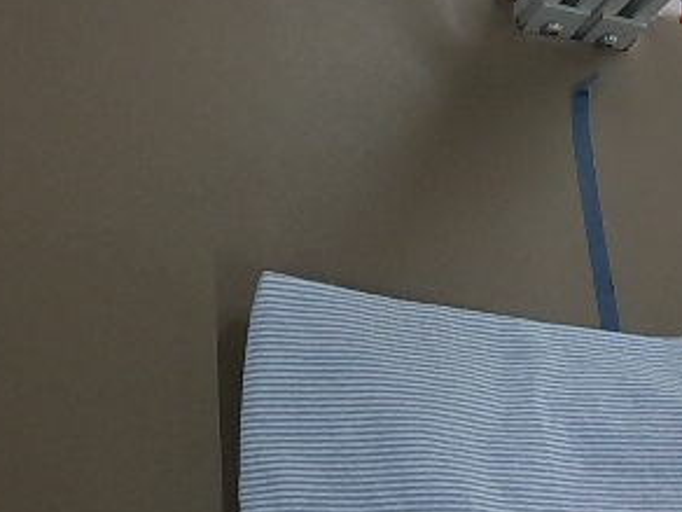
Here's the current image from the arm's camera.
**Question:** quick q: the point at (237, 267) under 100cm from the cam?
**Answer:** yes

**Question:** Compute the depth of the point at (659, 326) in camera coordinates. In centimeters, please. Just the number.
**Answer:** 49.7

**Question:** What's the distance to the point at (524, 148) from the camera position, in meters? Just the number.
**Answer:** 0.512

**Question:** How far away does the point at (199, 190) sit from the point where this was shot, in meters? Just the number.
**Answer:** 0.439

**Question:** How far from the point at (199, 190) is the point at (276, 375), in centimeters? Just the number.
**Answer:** 8.2

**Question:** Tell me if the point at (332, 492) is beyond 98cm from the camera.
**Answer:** no

